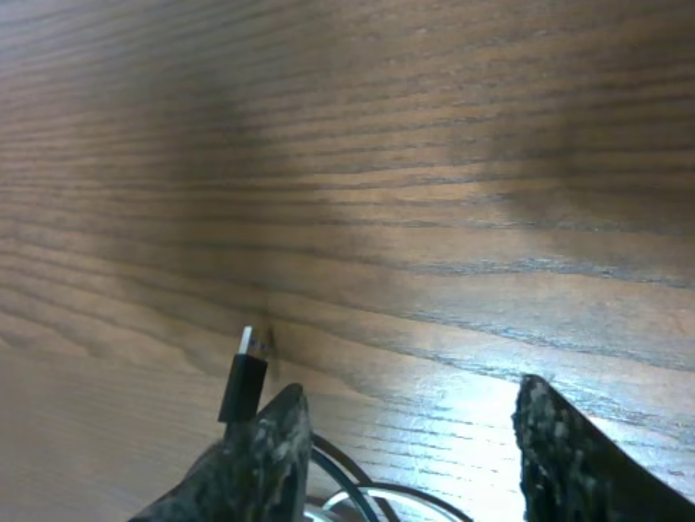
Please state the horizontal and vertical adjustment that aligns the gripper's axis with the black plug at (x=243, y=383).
6.4 cm left, 5.2 cm down
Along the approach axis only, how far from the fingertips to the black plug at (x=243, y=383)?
About 7.7 cm
